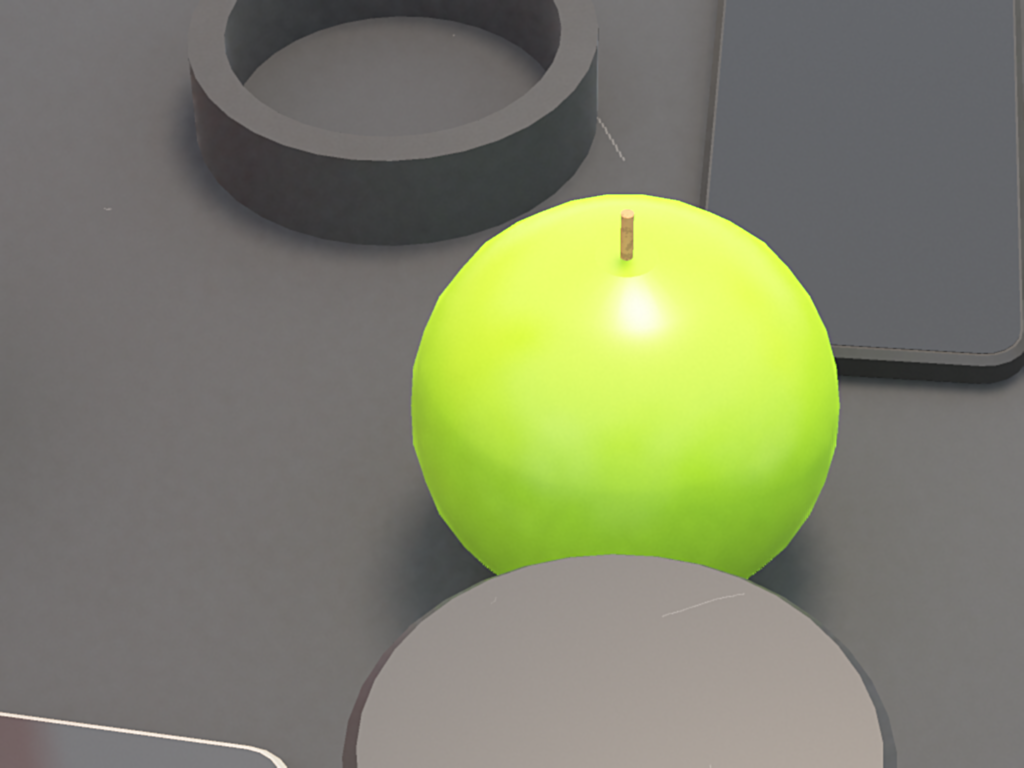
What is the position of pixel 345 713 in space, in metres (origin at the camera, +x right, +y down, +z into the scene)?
(-0.031, 0.062, 0.583)

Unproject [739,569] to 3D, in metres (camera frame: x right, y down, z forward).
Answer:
(0.042, 0.034, 0.572)

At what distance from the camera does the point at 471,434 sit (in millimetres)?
561

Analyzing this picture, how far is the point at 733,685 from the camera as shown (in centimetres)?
42.1

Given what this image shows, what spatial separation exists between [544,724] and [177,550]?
8.29 inches

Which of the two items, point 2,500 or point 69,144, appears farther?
point 69,144

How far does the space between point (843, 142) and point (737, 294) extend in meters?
0.14

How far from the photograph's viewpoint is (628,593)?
17.08 inches

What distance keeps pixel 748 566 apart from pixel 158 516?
12.5 cm

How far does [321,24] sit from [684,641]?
34.1 centimetres

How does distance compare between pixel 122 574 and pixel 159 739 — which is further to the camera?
pixel 122 574

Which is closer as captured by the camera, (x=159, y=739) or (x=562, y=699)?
(x=562, y=699)

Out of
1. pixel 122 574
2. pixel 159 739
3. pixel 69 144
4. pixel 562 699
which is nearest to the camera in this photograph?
pixel 562 699

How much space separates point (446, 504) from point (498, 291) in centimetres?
4.2

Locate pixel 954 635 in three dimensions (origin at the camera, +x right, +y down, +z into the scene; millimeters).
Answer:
(85, 48, 595)

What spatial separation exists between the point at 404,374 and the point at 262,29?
115mm

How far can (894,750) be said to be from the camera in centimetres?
41.5

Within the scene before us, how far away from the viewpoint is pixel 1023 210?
676 mm

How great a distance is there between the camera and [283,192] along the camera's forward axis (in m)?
0.68

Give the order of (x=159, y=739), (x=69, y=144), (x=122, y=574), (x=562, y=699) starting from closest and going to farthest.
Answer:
1. (x=562, y=699)
2. (x=159, y=739)
3. (x=122, y=574)
4. (x=69, y=144)

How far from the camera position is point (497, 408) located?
55.7cm

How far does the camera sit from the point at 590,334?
0.55m

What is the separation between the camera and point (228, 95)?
682 millimetres
